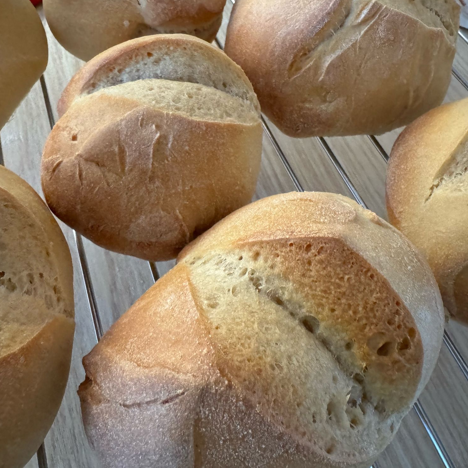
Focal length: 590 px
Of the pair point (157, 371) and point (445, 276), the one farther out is point (445, 276).
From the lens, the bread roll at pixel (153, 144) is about 9 inches away.
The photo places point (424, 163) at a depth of 10 inches.
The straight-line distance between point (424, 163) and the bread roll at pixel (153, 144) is 5 inches.
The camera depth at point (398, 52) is 10 inches.
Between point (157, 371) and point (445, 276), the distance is 5 inches.
